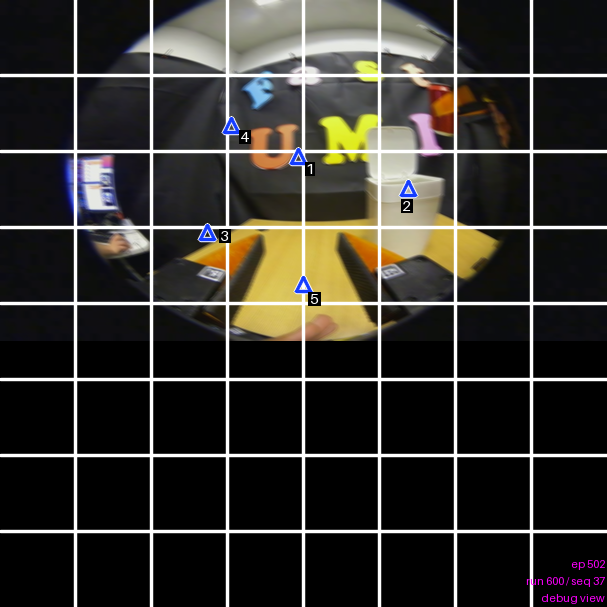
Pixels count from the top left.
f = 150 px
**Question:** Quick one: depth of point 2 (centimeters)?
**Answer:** approx. 27.0 centimeters

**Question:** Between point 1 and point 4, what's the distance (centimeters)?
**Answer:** approx. 47.8 centimeters

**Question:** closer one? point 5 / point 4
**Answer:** point 5

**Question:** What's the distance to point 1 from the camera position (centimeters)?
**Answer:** approx. 77.1 centimeters

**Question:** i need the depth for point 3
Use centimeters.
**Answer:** approx. 69.9 centimeters

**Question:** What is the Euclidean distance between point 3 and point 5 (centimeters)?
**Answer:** approx. 71.7 centimeters

